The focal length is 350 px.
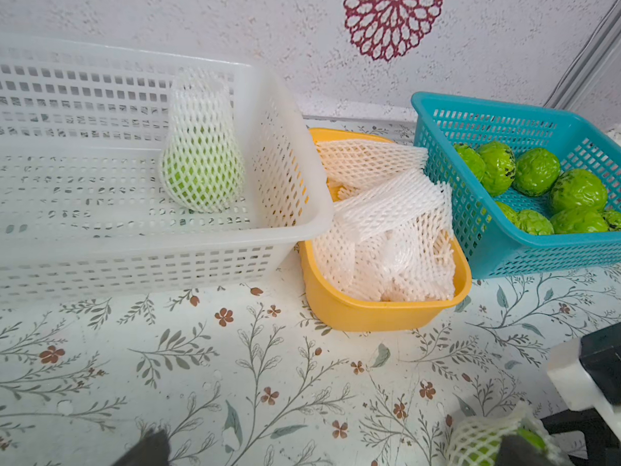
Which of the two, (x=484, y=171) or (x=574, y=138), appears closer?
(x=484, y=171)

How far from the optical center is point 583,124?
1.788ft

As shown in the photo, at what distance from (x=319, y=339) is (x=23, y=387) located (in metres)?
0.217

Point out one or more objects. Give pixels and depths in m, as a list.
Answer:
- netted fruit (477, 459): 0.233 m

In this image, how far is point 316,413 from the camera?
27.2 cm

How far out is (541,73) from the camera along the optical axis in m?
0.683

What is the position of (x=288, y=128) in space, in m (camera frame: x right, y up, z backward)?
(-0.021, 0.097, -0.358)

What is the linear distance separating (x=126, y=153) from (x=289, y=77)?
27.2 centimetres

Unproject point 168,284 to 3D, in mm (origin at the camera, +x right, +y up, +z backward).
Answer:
(-117, -41, -298)

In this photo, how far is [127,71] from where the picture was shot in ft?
1.281

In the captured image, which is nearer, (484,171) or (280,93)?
(280,93)

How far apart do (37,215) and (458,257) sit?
40.0 cm

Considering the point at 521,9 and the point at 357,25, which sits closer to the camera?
the point at 357,25

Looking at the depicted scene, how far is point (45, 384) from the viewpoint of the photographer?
256mm

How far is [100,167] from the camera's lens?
40.0cm

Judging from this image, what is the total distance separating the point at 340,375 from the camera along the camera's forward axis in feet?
0.970

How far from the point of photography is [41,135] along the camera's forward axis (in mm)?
397

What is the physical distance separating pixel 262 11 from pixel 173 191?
0.950 feet
